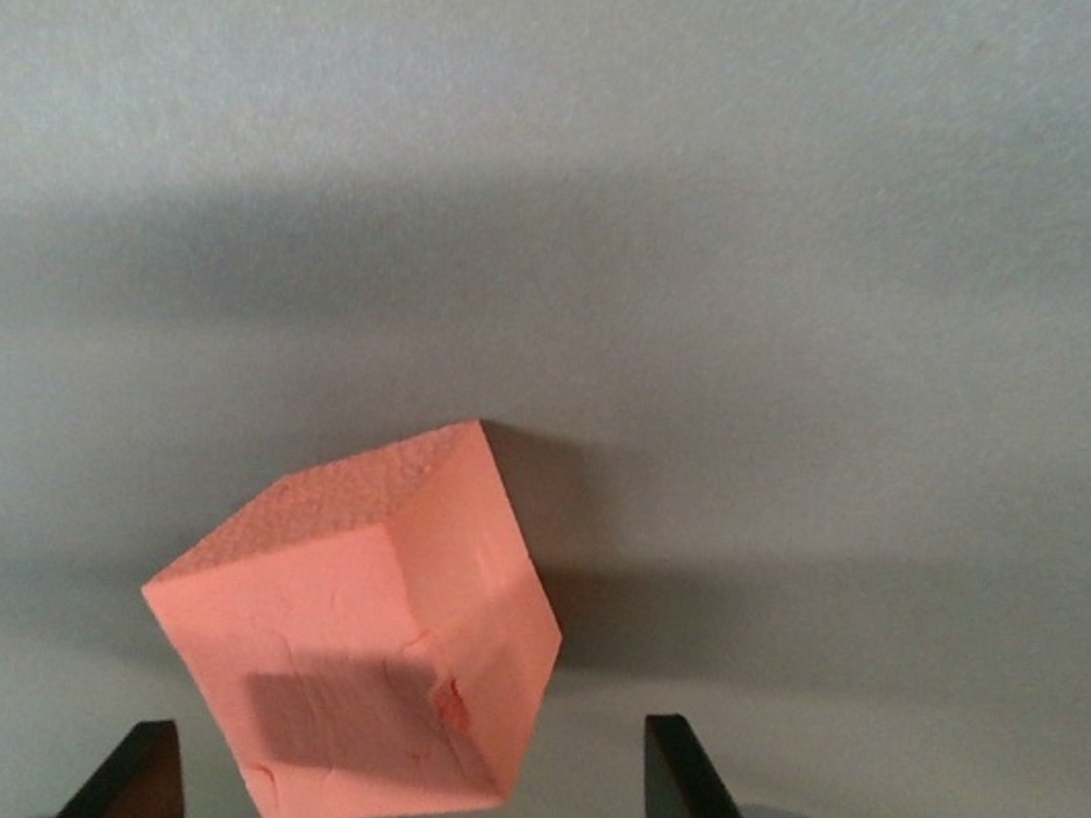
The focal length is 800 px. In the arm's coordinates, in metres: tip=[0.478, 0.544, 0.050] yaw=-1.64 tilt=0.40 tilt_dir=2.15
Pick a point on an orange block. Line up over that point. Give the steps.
Orange block: pixel (364, 631)
Where the gripper would land: (414, 734)
Offset right in the picture ≈ -0.003 m
Offset up in the picture ≈ 0.033 m
Picture right, in the arm's axes = (cos(yaw), sin(yaw)) = (cos(-1.64), sin(-1.64)) = (-0.069, -0.998)
Picture up, in the arm's axes = (-sin(yaw), cos(yaw)) = (0.998, -0.069)
Move = offset right * picture right + offset up * picture up = -0.003 * (-0.069, -0.998) + 0.033 * (0.998, -0.069) = (0.033, 0.001) m
Goal = tip + move = (0.478, 0.544) + (0.033, 0.001) = (0.511, 0.545) m
Distance to move = sqrt(0.033^2 + 0.001^2) = 0.033 m
Lined up already (within 0.02 m)? 0.033 >= 0.02, so no
